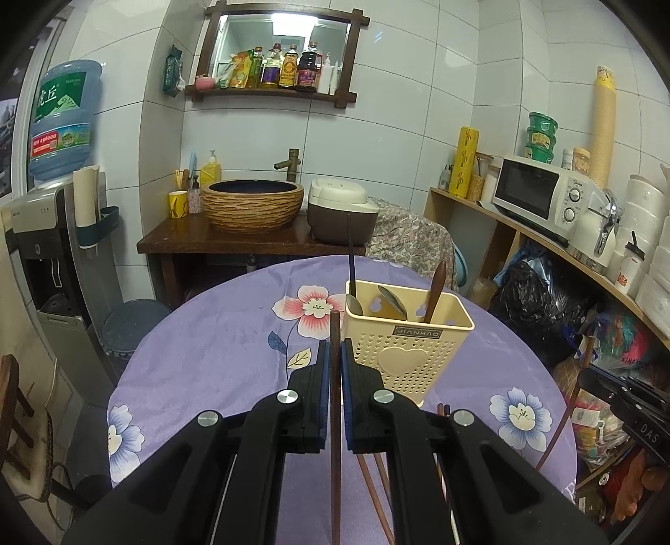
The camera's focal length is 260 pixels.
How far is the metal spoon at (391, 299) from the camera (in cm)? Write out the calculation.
Actual span: about 5.1 cm
Opposite edges: (378, 285), (407, 316)
Apparent span = sqrt((407 - 378)^2 + (316 - 285)^2) = 42 px
Depth = focal length * actual span / apparent span = 260 * 5.1 / 42 = 31.6 cm
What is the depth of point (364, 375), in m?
0.09
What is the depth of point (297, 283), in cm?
56.0
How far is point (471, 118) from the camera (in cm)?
109.7
